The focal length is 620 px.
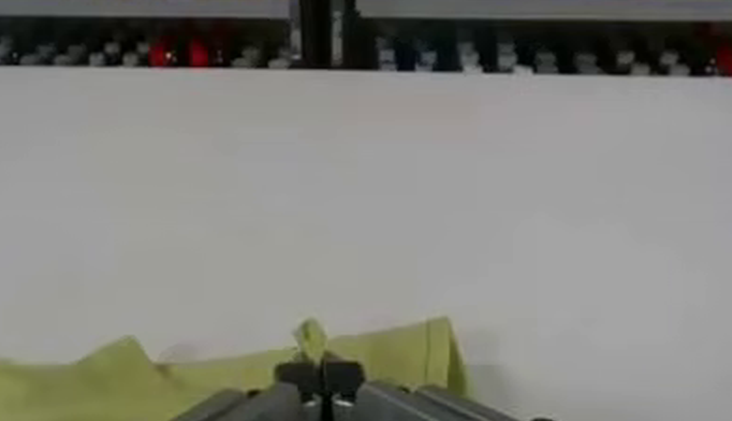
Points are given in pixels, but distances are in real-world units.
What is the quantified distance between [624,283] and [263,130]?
27.3cm

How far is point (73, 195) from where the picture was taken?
39.9 cm

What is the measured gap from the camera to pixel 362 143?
46.1 centimetres

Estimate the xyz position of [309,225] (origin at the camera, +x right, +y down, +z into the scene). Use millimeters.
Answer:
(-35, 9, 378)

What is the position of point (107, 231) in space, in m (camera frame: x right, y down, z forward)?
(-0.159, 0.013, 0.368)

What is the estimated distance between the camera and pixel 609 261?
35.8 cm

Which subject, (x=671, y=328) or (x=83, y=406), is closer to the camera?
(x=83, y=406)

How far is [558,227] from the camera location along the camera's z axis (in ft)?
1.25

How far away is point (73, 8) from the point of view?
3.436 feet

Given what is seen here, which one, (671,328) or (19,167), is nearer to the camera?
(671,328)

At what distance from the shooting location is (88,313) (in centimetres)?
31.1

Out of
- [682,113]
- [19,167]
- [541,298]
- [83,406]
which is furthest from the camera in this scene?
[682,113]

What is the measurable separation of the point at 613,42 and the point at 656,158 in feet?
2.84

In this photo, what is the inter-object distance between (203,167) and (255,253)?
10.7 cm

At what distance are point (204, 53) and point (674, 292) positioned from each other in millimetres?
987

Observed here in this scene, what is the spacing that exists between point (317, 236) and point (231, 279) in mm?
60

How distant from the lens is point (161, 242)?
0.36 metres

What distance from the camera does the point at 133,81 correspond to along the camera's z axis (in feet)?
1.79

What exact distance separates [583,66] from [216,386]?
1041 millimetres

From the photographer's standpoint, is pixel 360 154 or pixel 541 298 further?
pixel 360 154

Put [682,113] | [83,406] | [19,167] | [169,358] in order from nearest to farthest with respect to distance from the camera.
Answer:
[83,406] < [169,358] < [19,167] < [682,113]

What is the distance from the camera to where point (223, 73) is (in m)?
0.56

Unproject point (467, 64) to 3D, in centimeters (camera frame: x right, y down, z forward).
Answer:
(17.2, -25.2, 111.2)
